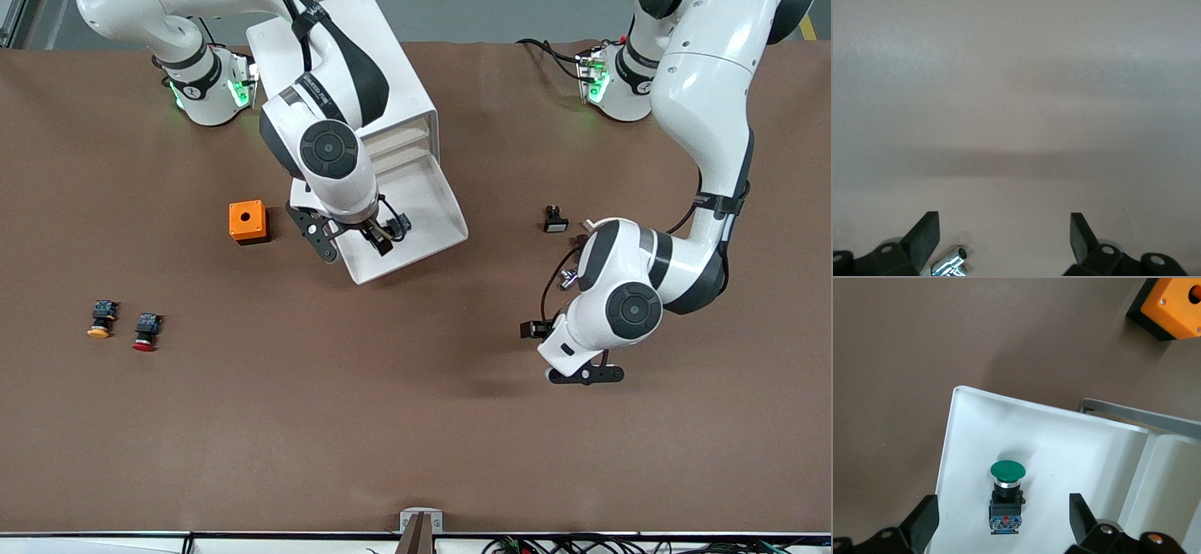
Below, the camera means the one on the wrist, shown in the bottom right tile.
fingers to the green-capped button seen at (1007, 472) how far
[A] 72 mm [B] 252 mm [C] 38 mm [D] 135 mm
A
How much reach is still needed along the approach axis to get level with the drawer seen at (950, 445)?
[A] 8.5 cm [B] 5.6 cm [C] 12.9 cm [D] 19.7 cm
A
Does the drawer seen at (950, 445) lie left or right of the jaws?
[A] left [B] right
A
